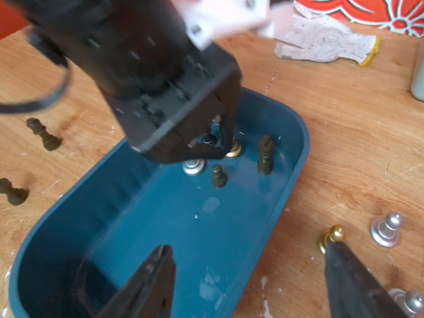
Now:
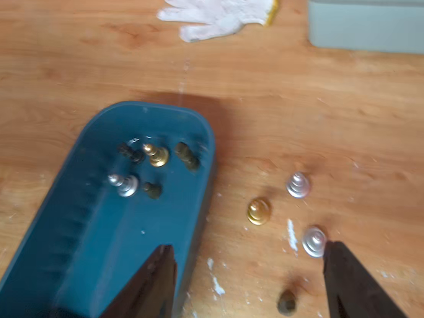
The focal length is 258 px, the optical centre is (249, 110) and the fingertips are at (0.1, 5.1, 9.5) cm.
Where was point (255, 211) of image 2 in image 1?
[325, 242]
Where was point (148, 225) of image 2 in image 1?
[204, 211]
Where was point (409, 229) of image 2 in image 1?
out of view
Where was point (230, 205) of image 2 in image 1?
[297, 225]
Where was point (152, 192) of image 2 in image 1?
[218, 180]
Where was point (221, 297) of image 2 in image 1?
out of view
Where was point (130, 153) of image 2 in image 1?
[206, 133]
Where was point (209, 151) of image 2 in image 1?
[289, 159]
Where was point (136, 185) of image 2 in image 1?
[202, 166]
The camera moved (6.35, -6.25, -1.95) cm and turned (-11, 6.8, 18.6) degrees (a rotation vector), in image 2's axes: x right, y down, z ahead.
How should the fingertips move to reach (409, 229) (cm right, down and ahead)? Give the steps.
Match in image 1: out of view, so can't triangulate
Estimated depth ≈ 26.2 cm
Right of the camera ≈ 16.3 cm
Down from the camera ≈ 11.3 cm
Offset = (right, down, depth) - fingertips = (16.3, 11.3, 26.2) - (0.1, 5.1, 9.5) = (16.2, 6.2, 16.7) cm
Between the fingers? no
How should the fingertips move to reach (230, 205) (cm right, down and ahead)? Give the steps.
Match in image 1: (297, 225)
Lens distortion: small
Corrected for the turn = (297, 225) rotated by (11, -6.8, -18.6) degrees = (288, 154)
Shift in x = 288 - 230 = 58 px
Pixels from centre = 288 - 249 = 39 px
Depth = (focal length × move right - pixels from centre × move ahead) / shift = (258 × 6.35 - 39 × (-1.95)) / 58 = (1638.3 - (-76.05)) / 58 = 1714.35 / 58 = 29.6 cm
Right of the camera ≈ -2.2 cm
Down from the camera ≈ 10.3 cm
Offset = (right, down, depth) - fingertips = (-2.2, 10.3, 29.6) - (0.1, 5.1, 9.5) = (-2.3, 5.2, 20.1) cm
Between the fingers? no
